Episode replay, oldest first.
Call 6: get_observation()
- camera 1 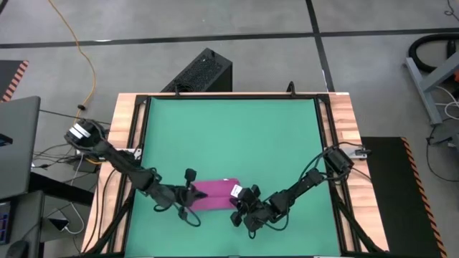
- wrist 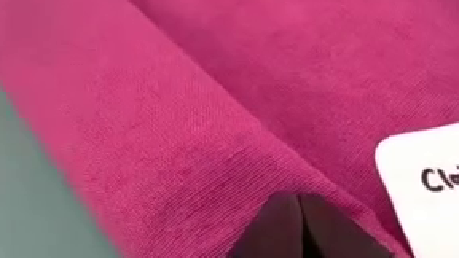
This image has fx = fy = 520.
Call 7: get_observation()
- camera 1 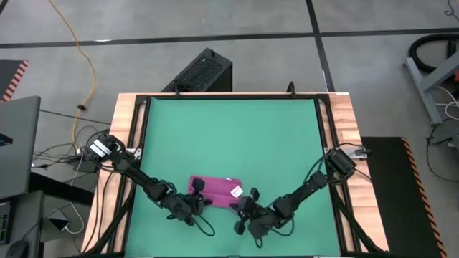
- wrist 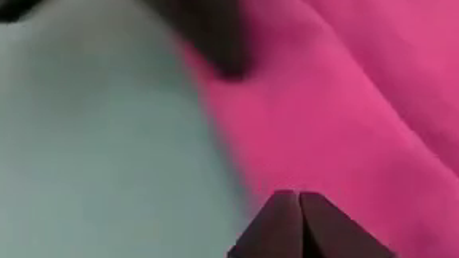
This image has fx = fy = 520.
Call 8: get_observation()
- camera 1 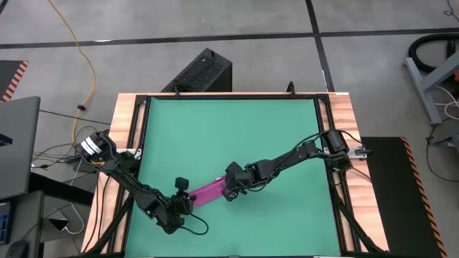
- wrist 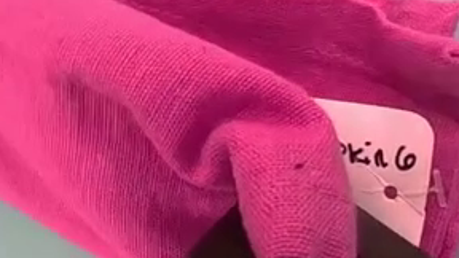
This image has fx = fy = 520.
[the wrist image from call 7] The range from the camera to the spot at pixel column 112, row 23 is 10.8 inches.
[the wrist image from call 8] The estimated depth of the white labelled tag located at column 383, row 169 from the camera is 4.1 inches.
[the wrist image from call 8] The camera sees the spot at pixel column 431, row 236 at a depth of 4.3 inches.
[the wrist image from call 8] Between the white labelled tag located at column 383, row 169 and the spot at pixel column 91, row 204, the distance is 2.5 inches.
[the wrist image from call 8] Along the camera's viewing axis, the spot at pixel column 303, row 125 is 3.8 inches out.
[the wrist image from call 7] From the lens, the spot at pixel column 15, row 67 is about 10.5 inches away.
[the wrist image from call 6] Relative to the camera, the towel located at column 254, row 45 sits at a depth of 6.8 inches.
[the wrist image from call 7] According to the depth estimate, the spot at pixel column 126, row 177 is 8.2 inches from the camera.
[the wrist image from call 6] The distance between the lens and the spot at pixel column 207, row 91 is 5.8 inches.
